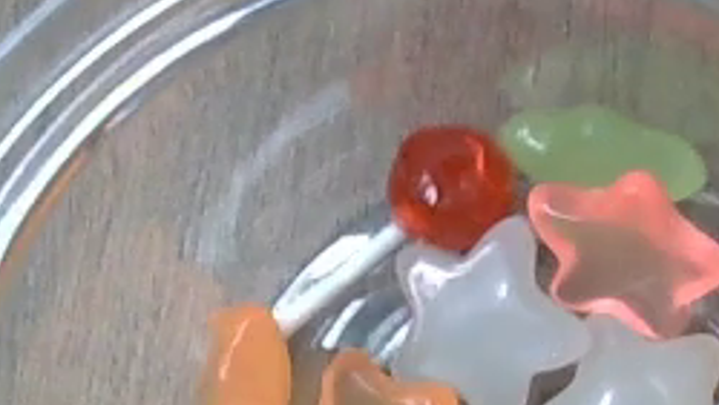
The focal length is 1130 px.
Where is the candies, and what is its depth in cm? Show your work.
Location: (481, 314)
Edges: (401, 372), (542, 294)
Size in pixels = √((542 - 401)² + (372 - 294)²) = 161 px
Actual size ≈ 1.7 cm
Distance = focal length × actual size / size in pixels = 1130 × 1.7 / 161 = 11.9 cm
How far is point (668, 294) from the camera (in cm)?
11.7
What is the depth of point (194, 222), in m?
0.14
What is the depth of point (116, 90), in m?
0.14
